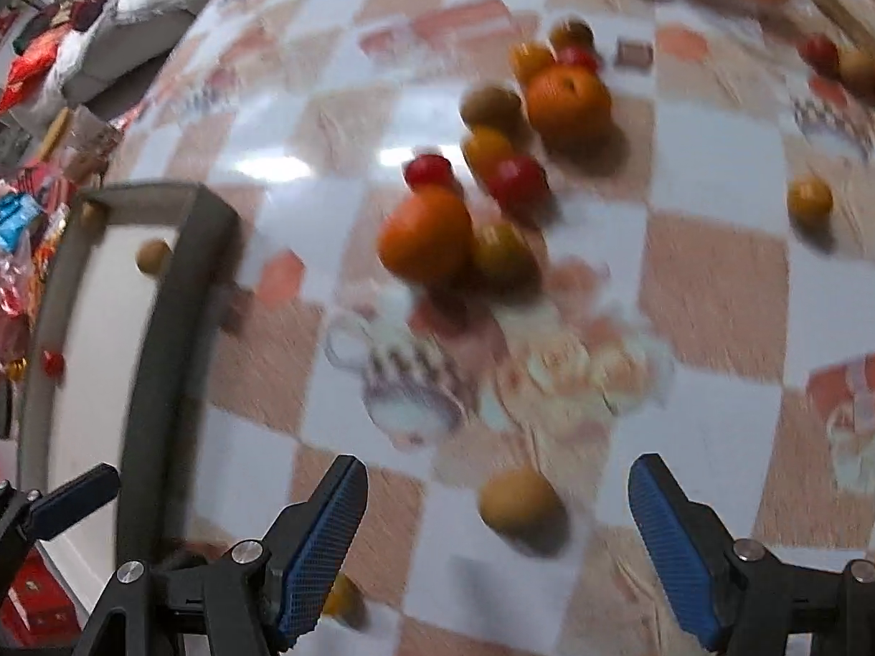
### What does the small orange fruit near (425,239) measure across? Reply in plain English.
The real-world width of the small orange fruit near (425,239) is close to 3.7 cm.

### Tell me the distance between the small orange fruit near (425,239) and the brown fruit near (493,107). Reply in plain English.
The straight-line distance between the small orange fruit near (425,239) and the brown fruit near (493,107) is 7.2 cm.

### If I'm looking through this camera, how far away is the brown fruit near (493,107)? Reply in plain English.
The camera sees the brown fruit near (493,107) at a depth of 17.0 cm.

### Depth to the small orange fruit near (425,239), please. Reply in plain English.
The camera is separated from the small orange fruit near (425,239) by 15.1 cm.

